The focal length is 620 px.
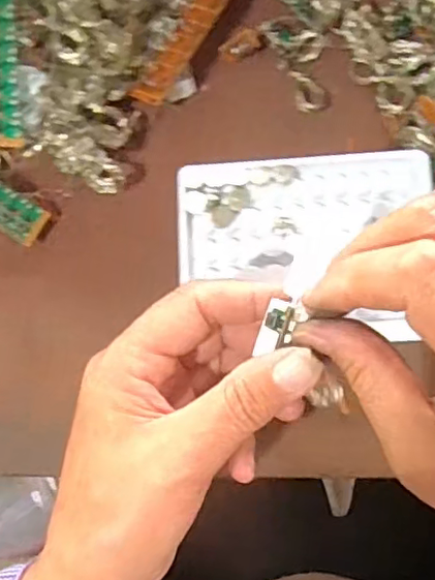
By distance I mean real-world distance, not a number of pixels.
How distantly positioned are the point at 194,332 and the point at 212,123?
0.176 metres

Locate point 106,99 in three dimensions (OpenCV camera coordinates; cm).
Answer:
(-6.3, -10.9, 37.2)

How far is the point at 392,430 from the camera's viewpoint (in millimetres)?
206

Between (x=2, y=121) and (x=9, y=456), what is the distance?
177 mm

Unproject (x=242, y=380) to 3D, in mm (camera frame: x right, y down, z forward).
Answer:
(9, 33, 221)

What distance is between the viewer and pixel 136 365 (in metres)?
0.231

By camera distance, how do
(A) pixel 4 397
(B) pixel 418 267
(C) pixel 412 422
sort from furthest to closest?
(A) pixel 4 397, (C) pixel 412 422, (B) pixel 418 267

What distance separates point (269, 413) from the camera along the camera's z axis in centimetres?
22.3

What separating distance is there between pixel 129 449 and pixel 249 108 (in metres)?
0.231

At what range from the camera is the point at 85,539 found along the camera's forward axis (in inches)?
8.64

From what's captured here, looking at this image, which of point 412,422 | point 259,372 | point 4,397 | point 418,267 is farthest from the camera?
point 4,397

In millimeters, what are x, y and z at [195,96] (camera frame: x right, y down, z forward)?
(-12, -114, 380)

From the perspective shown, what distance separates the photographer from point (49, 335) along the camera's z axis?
1.185 feet

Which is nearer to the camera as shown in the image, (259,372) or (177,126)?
(259,372)

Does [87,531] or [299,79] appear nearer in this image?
[87,531]

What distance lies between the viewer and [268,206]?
33.3cm

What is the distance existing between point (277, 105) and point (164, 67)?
68 mm

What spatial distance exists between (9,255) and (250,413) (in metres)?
0.208

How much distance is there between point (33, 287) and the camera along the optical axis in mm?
367

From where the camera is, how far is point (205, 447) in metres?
0.217

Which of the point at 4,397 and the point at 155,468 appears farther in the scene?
the point at 4,397

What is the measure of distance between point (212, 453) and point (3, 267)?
0.206 m

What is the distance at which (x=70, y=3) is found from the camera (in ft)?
1.127
